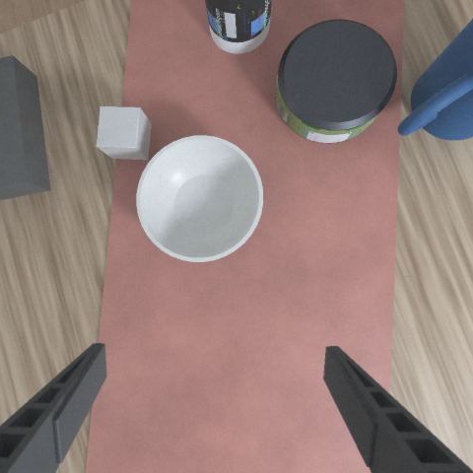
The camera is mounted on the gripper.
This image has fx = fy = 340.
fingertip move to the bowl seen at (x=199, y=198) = Left: 0.5in, then up: 2.1in, then forward: 6.0in
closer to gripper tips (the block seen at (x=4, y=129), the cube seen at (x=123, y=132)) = The cube
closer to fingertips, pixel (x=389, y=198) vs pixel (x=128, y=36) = Pixel (x=389, y=198)
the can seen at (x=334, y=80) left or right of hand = Right
